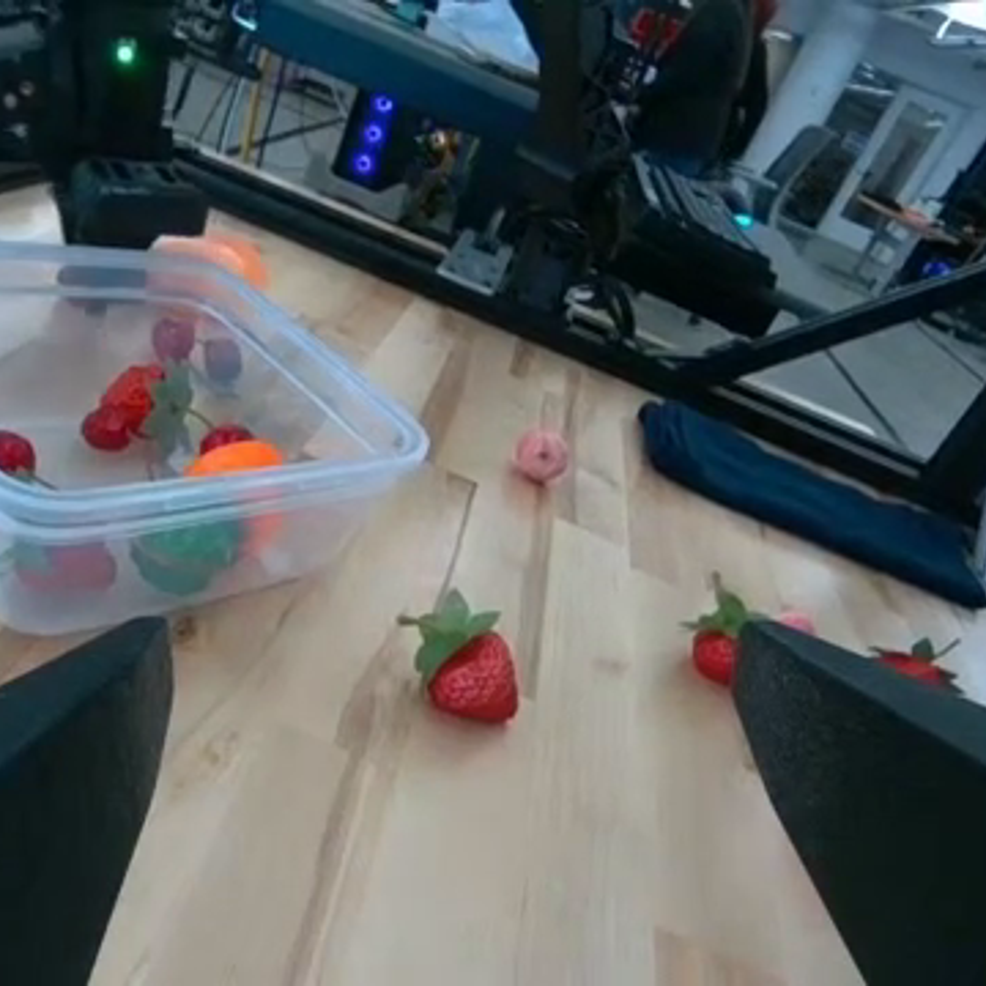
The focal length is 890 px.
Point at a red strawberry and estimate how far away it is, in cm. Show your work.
Location: (464, 658)
Opposite edges: (442, 602), (488, 722)
Span in pixels = sqrt((488 - 442)**2 + (722 - 602)**2) = 129 px
Actual span ~ 4.9 cm
Distance from the camera = focal length * actual span / span in pixels = 890 * 4.9 / 129 = 33.8 cm
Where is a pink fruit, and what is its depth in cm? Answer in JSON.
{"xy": [543, 453], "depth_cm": 56.1}
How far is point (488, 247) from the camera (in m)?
0.841
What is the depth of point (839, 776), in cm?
8.7
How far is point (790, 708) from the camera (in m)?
0.095
